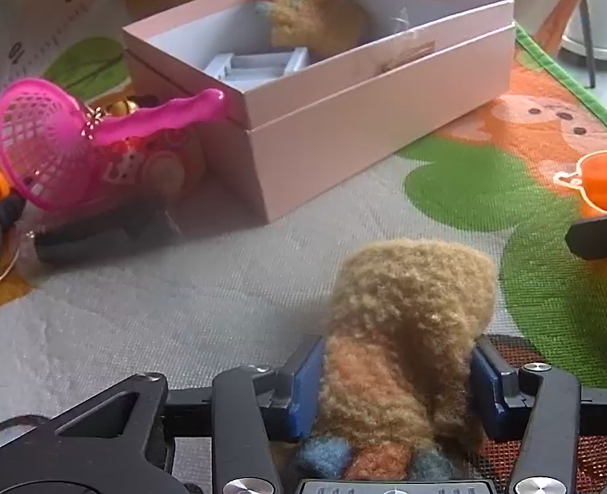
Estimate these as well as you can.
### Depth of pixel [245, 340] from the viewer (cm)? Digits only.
19.0

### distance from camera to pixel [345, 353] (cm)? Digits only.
13.9

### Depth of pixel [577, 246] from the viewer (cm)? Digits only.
17.7

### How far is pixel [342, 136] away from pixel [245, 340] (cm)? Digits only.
11.1

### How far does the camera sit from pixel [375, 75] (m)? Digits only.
0.232

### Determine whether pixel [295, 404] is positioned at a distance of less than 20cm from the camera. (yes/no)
yes

